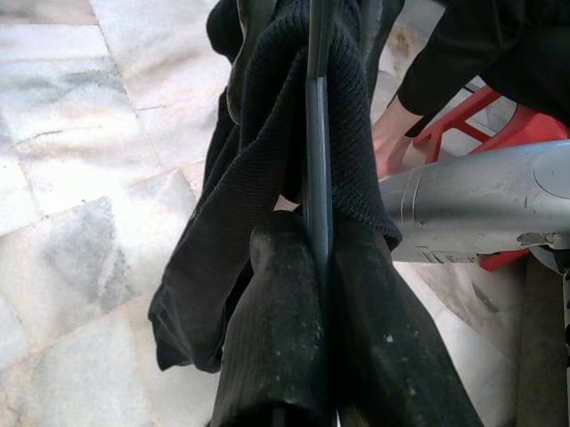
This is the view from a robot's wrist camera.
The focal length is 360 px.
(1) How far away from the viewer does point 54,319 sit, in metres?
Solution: 0.709 metres
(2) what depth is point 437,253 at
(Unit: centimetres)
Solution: 36.3 centimetres
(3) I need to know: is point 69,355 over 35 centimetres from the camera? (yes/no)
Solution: yes
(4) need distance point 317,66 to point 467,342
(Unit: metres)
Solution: 1.028 metres
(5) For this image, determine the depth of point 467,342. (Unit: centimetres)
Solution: 92.9 centimetres
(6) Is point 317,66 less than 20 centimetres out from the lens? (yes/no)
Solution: yes
